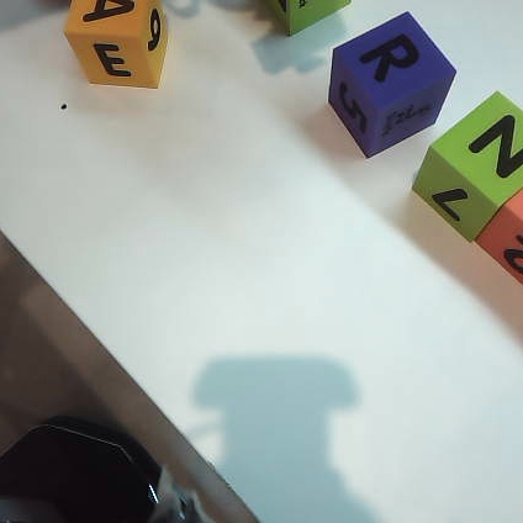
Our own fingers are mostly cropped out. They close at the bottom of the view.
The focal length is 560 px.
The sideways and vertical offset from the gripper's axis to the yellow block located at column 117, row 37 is 7.0 centimetres to the left and 3.4 centimetres up.
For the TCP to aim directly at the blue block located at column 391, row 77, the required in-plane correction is 9.3 centimetres to the right and 2.0 centimetres up.
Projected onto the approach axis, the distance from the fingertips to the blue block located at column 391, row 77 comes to 27.8 centimetres.
